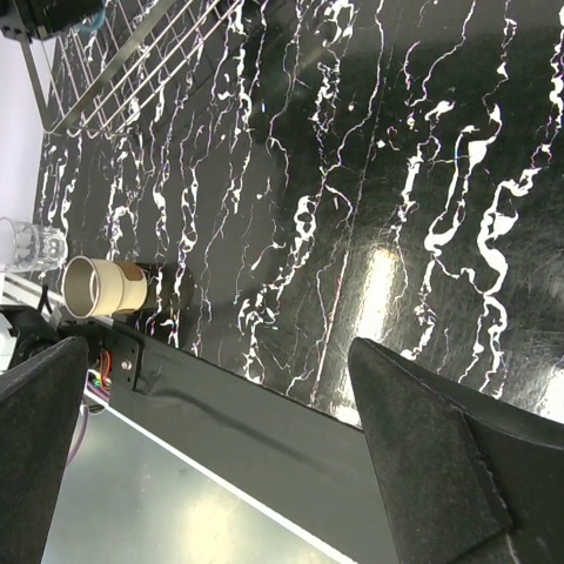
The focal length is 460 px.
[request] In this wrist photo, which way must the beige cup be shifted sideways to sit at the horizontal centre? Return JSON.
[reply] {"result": "right"}
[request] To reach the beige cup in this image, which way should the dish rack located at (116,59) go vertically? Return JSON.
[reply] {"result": "down"}
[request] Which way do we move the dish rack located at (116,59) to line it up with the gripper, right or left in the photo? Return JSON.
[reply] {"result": "right"}
